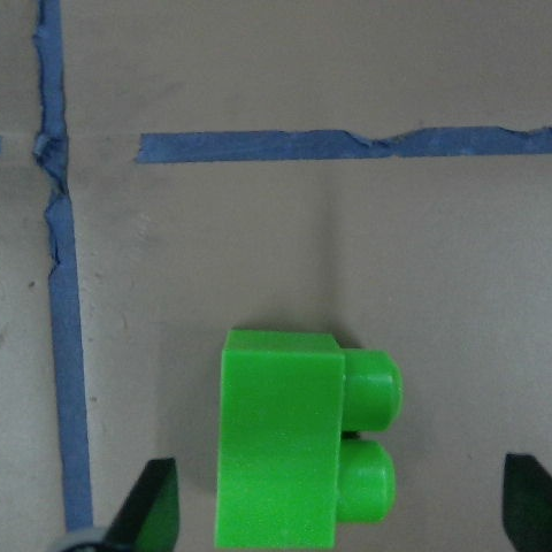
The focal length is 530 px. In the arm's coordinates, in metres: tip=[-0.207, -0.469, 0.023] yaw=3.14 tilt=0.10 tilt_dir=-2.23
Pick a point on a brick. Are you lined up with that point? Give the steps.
Brick: at (283, 454)
Where the gripper would land: (335, 463)
Error right in the picture ≈ -0.016 m
Error up in the picture ≈ 0.004 m
Picture right, in the arm's axes = (cos(yaw), sin(yaw)) = (cos(3.14), sin(3.14)) = (-1.000, 0.002)
Picture up, in the arm's axes = (-sin(yaw), cos(yaw)) = (-0.002, -1.000)
Move = error right × picture right + error up × picture up = -0.016 × (-1.000, 0.002) + 0.004 × (-0.002, -1.000) = (0.016, -0.004) m
Target = tip + move = (-0.207, -0.469) + (0.016, -0.004) = (-0.191, -0.473) m
Length of the move = √(0.016² + (-0.004)²) = 0.016 m
Lined up (within 0.02 m)? 0.016 < 0.02, so yes
